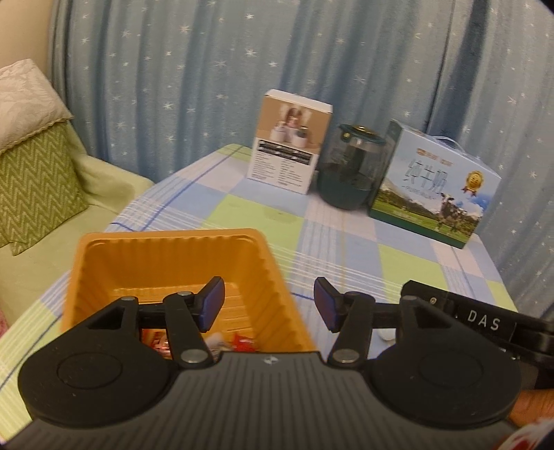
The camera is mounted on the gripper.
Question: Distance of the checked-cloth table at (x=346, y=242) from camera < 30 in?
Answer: yes

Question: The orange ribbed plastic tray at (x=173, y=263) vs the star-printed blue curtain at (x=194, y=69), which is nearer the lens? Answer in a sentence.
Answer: Comparing the orange ribbed plastic tray at (x=173, y=263) and the star-printed blue curtain at (x=194, y=69), the smaller distance from the camera belongs to the orange ribbed plastic tray.

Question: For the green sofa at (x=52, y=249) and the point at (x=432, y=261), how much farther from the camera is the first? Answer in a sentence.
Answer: Compared with the point at (x=432, y=261), the green sofa at (x=52, y=249) is farther from the lens by 7.3 in.

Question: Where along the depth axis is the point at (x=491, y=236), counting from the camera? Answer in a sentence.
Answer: In this image, the depth of the point at (x=491, y=236) is roughly 25.6 in.

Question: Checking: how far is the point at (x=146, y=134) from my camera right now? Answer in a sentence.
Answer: The depth at the point at (x=146, y=134) is 34.5 in.

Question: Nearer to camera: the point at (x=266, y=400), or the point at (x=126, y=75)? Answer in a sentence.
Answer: In the comparison between the point at (x=266, y=400) and the point at (x=126, y=75), the closer to the camera is the point at (x=266, y=400).

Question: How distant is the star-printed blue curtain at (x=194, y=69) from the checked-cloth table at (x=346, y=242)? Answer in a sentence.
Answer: The segment joining the checked-cloth table at (x=346, y=242) and the star-printed blue curtain at (x=194, y=69) has a length of 26.3 in.

